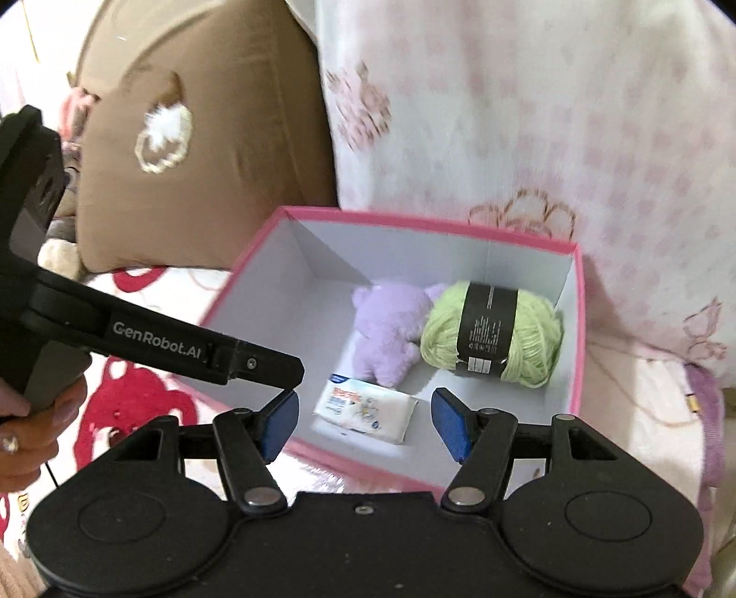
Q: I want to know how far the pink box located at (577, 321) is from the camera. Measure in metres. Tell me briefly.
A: Roughly 0.209 m.
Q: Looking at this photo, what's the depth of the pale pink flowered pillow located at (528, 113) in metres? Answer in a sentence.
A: Its depth is about 0.203 m.
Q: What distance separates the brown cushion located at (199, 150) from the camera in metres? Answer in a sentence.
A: That's 0.328 m.
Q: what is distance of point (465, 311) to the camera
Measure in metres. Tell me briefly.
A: Roughly 0.266 m from the viewpoint.
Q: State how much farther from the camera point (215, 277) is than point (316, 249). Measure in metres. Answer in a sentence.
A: That's about 0.086 m.
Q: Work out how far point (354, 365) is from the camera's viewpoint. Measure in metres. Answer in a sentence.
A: Its depth is about 0.316 m.
